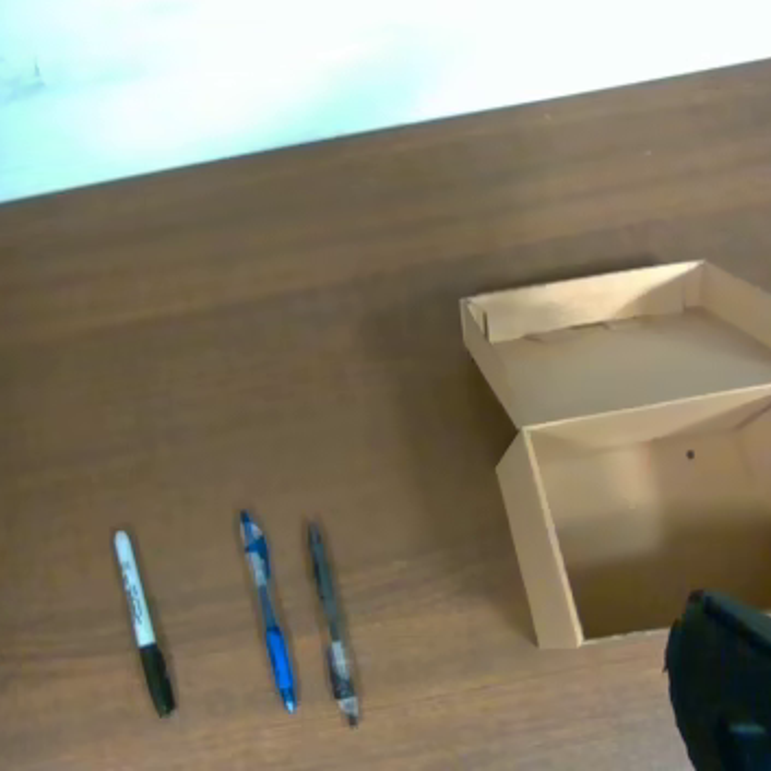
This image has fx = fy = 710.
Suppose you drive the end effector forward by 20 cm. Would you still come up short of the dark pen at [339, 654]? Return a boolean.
True
